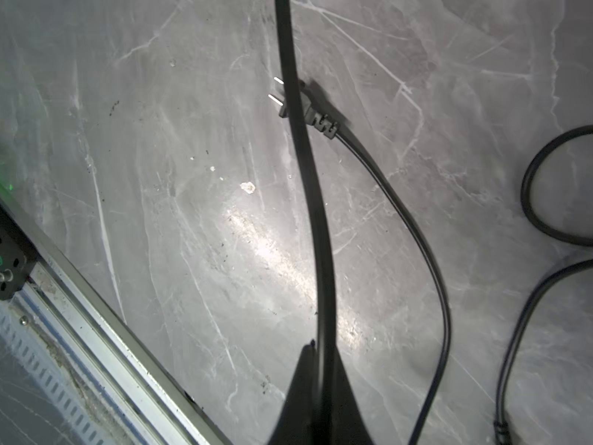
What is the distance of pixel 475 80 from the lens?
0.507 feet

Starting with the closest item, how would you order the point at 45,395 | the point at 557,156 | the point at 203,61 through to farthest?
the point at 557,156, the point at 203,61, the point at 45,395

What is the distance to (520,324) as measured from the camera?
6.36 inches

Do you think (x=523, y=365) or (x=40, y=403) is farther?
(x=40, y=403)

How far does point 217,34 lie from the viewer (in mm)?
207

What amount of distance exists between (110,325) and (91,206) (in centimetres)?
11.7

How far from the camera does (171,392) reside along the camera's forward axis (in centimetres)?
26.4

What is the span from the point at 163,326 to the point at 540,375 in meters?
0.314

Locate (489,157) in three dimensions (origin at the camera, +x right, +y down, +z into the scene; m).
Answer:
(0.129, -0.040, 0.157)

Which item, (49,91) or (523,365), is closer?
(523,365)

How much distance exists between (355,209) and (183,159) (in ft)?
0.521

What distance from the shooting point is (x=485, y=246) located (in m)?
0.164

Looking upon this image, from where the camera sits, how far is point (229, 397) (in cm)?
24.3

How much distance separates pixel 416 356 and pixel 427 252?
0.076 m

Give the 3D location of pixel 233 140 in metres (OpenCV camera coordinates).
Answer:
(-0.052, -0.065, 0.213)

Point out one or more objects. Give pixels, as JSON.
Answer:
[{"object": "black cord", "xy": [313, 193]}]

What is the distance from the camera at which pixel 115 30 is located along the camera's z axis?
0.777 ft

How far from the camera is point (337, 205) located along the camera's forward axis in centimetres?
19.2
